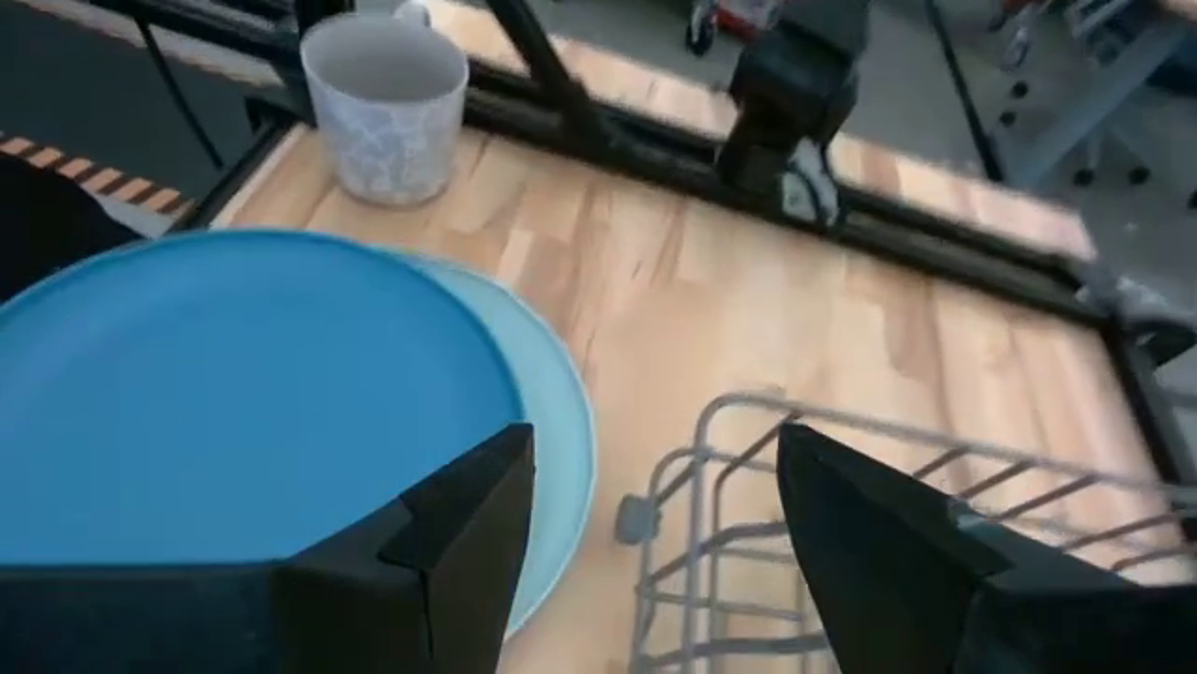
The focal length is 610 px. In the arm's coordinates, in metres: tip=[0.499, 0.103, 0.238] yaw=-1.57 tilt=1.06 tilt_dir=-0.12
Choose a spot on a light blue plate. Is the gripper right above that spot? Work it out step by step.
Light blue plate: pixel (563, 435)
Spot straight below the gripper: below the image
Gap right in the image ≈ 0.012 m
Gap up in the image ≈ 0.132 m
Image right, in the arm's axes = (cos(yaw), sin(yaw)) = (cos(-1.57), sin(-1.57)) = (0.001, -1.000)
Image up, in the arm's axes = (-sin(yaw), cos(yaw)) = (1.000, 0.001)
Move = gap right × image right + gap up × image up = 0.012 × (0.001, -1.000) + 0.132 × (1.000, 0.001) = (0.132, -0.012) m
Target = tip + move = (0.499, 0.103) + (0.132, -0.012) = (0.631, 0.091) m
Distance to move = √(0.132² + (-0.012)²) = 0.133 m
Lined up (within 0.02 m)? 0.133 ≥ 0.02, so no
